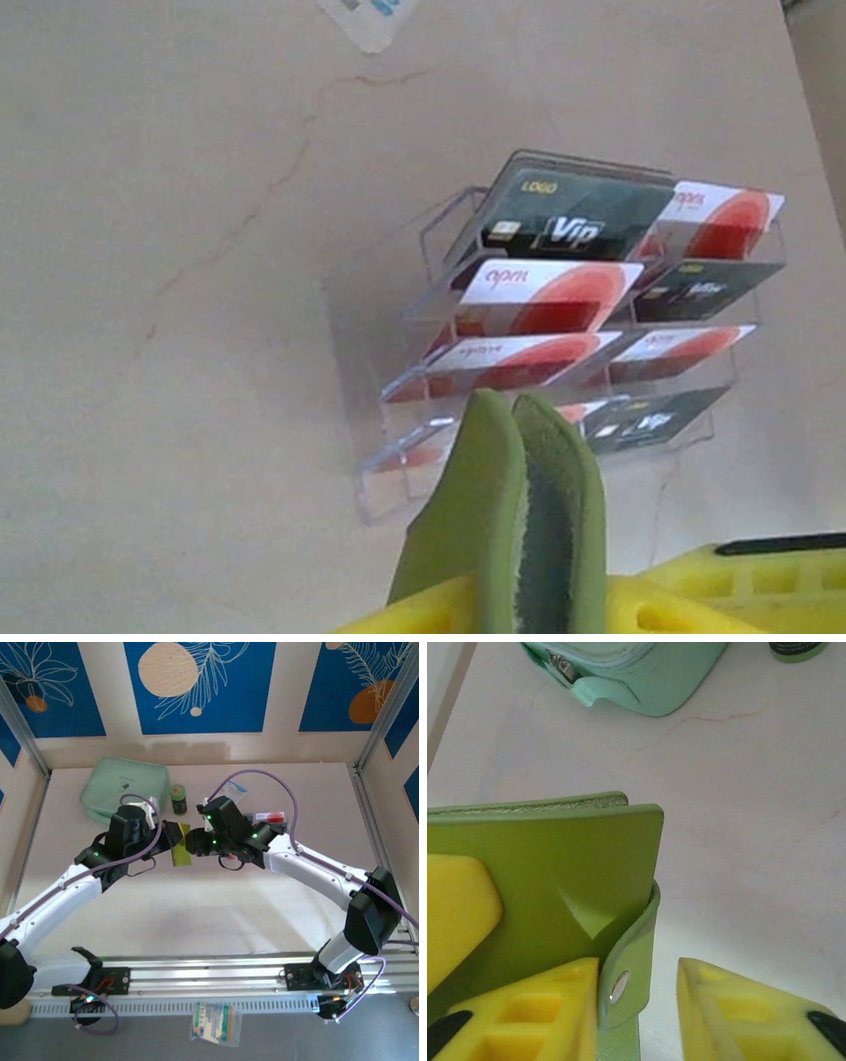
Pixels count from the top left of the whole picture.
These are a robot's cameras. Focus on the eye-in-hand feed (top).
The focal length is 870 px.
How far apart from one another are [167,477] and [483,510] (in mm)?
221

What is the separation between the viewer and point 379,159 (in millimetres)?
397

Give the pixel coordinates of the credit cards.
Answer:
(575,317)

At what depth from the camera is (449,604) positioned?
8.5 centimetres

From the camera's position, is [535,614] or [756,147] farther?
[756,147]

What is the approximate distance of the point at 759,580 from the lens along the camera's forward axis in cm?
14.2

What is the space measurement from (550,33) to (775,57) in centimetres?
28.2

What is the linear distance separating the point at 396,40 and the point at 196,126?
12.3 cm

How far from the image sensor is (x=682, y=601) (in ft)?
0.267

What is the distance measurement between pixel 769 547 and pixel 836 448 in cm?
47.8

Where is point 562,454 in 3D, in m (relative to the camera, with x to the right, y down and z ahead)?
(0.017, 0.017, 0.103)

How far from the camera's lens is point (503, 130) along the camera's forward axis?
0.453m

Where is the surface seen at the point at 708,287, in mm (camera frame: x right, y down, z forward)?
(134, -13, 392)

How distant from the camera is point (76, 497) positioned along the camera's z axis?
0.286m

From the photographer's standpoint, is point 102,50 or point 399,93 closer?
point 102,50

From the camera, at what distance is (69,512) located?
28.3cm

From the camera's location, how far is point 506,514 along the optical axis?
0.089 m

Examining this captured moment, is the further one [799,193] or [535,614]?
[799,193]
